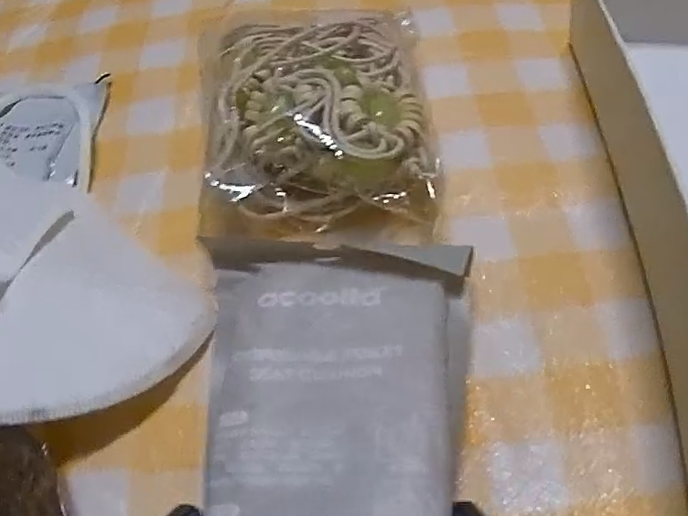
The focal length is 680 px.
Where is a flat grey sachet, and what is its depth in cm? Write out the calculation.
Position in the image: (330, 439)
Opposite edges: (204, 469), (457, 477)
Size in the image = √((457 − 204)² + (477 − 469)²) = 253 px
Real size ≈ 5.2 cm
Distance from the camera = focal length × real size / size in the image = 680 × 5.2 / 253 = 14.0 cm
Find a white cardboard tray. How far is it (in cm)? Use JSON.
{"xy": [628, 80], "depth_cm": 17.3}
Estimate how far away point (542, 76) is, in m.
0.241
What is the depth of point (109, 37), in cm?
28.5
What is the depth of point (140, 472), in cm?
18.3
